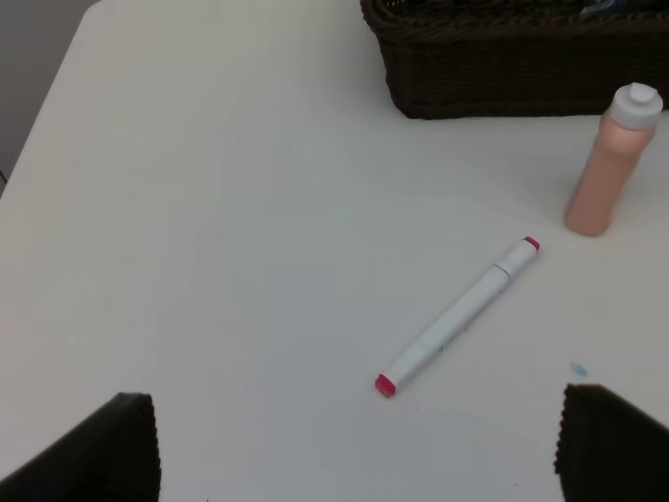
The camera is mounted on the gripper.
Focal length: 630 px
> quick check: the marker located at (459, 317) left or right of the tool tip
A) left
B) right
B)
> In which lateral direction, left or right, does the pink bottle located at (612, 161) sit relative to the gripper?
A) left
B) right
B)
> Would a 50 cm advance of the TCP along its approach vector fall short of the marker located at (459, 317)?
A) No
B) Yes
A)
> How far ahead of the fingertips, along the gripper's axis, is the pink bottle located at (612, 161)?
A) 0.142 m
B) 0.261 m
B)
